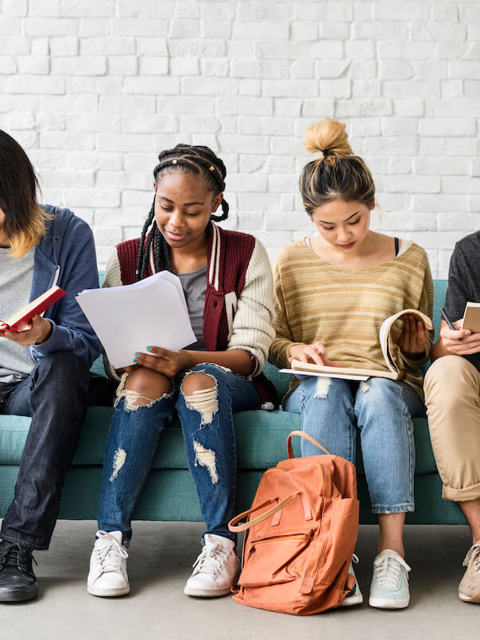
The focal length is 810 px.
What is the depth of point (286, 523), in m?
1.66
